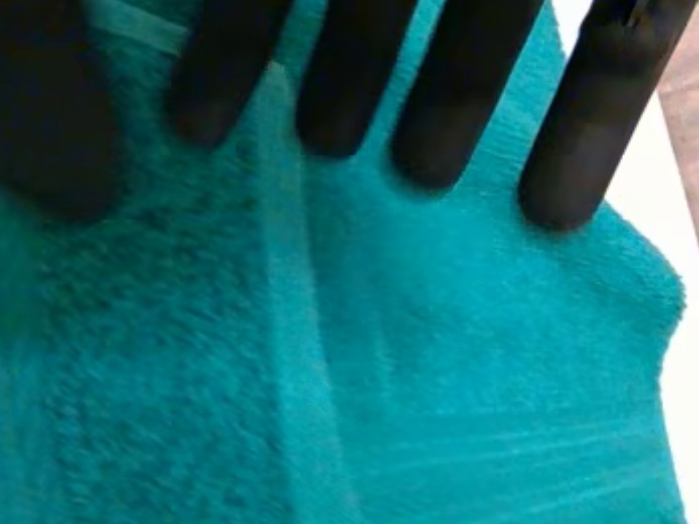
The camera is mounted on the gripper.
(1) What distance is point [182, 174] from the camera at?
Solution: 15 cm
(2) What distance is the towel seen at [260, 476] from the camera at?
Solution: 14 cm
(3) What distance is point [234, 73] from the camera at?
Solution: 14 cm
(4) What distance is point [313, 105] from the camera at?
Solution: 15 cm
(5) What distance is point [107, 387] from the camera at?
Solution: 12 cm
